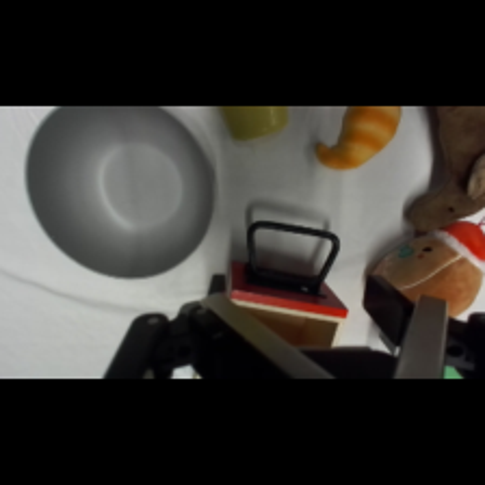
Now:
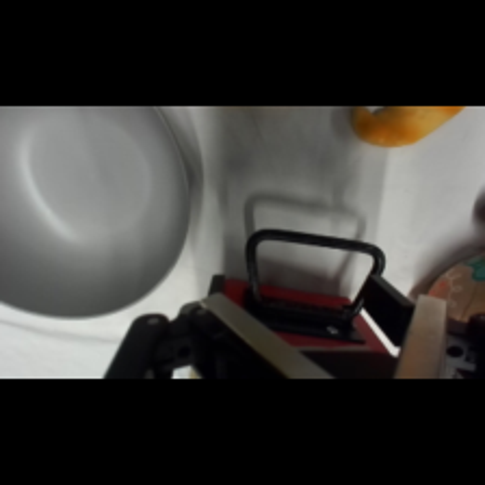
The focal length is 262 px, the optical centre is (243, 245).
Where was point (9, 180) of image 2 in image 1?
[87, 188]
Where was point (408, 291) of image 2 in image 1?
[362, 271]
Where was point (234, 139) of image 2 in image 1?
[240, 163]
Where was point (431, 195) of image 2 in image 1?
[373, 202]
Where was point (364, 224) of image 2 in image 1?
[329, 222]
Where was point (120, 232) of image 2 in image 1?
[158, 226]
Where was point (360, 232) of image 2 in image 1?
[326, 228]
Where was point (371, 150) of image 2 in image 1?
[330, 172]
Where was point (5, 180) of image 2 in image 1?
[85, 188]
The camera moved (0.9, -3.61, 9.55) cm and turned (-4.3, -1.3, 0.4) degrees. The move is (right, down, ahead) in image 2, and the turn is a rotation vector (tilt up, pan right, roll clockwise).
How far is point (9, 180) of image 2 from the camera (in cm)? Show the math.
In image 1: (87, 188)
Lens distortion: small
With the camera's turn undone = (87, 188) rotated by (4.3, 1.3, -0.4) degrees = (92, 169)
Shift in x = 92 − 9 = 83 px
Pixels from centre = 92 − 243 = -151 px
Depth = (focal length × move right − pixels from centre × move ahead) / shift = (262 × 0.9 − (-151) × 9.55) / 83 = (235.8 − (-1442.05)) / 83 = 1677.85 / 83 = 20.2 cm
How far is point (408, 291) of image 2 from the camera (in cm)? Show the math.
In image 1: (362, 271)
Lens distortion: small
With the camera's turn undone = (362, 271) rotated by (4.3, 1.3, -0.4) degrees = (369, 251)
Shift in y = 251 − 291 = -40 px
Pixels from centre = 251 − 245 = 6 px
Depth = (focal length × move down − pixels from centre × move ahead) / shift = (262 × (-3.61) − 6 × 9.55) / (-40) = (-945.82 − 57.3) / (-40) = -1003.12 / (-40) = 25.1 cm
